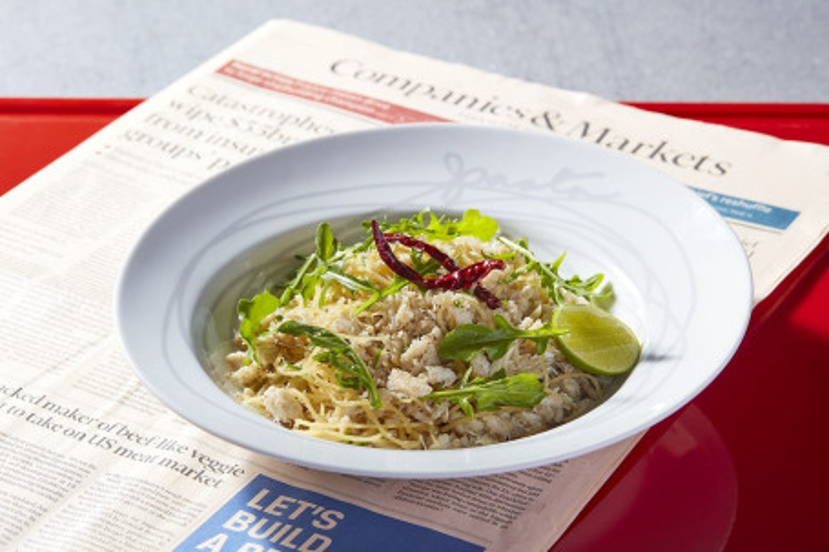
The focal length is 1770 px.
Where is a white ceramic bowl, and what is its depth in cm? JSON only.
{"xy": [440, 173], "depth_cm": 89.2}
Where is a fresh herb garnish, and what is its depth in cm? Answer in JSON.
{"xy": [492, 339], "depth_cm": 74.3}
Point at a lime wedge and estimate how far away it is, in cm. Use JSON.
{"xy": [596, 339], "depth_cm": 76.9}
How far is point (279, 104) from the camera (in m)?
1.043
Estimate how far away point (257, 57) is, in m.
1.092
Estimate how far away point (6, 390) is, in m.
0.799
